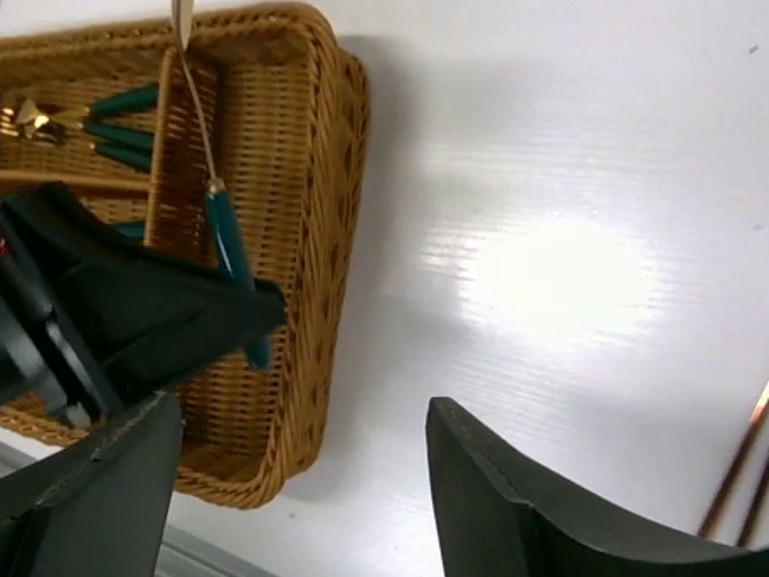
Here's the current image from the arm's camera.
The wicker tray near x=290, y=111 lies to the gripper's left.
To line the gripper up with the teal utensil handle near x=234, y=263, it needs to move 0.03 m left.
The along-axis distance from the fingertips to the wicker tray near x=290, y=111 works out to 0.30 m.
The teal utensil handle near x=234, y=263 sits 0.29 m from the camera.
